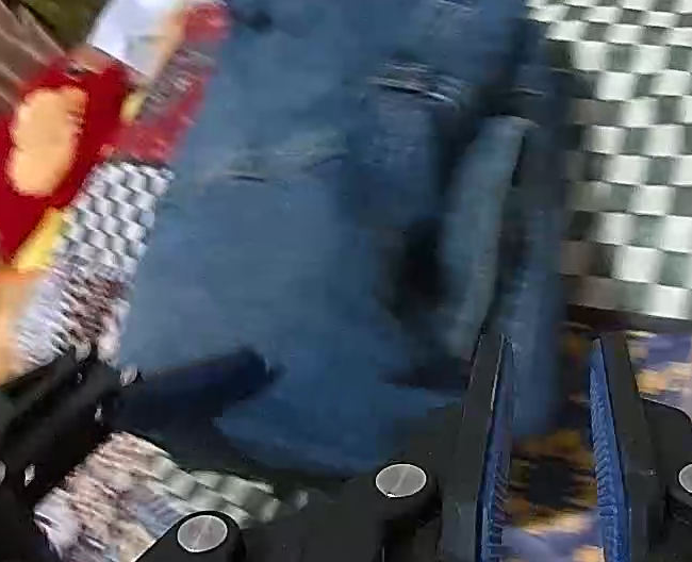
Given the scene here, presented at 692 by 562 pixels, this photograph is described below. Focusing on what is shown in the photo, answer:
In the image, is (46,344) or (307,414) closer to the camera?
(307,414)

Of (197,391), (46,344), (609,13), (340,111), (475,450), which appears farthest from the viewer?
(46,344)

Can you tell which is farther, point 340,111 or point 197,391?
point 340,111

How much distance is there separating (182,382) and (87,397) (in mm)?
35

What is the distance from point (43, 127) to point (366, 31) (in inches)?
25.34

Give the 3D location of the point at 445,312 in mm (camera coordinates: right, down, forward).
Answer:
(36, 11, 238)

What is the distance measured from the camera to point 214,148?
0.306 metres

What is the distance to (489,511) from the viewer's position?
0.260ft

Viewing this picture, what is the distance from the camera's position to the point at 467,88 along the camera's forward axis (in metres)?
0.233

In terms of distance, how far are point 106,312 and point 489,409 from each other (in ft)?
1.745

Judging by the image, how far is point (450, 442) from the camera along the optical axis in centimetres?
9.1

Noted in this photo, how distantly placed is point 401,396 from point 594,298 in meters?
0.092

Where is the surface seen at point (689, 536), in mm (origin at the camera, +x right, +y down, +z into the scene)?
(39, 33, 67)

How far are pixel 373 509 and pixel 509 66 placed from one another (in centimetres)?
20.0

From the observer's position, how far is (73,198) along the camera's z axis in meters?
0.730

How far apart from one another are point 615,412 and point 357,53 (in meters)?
0.210

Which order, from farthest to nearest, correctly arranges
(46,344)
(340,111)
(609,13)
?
(46,344) → (609,13) → (340,111)

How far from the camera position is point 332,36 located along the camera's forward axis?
27.8 cm

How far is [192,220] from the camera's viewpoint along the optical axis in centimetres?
29.1

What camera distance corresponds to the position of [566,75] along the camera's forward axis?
0.953 feet

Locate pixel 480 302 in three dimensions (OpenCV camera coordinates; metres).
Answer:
(0.048, 0.008, 0.230)

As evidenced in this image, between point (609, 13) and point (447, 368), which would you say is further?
point (609, 13)

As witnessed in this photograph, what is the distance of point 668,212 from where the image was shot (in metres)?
0.242
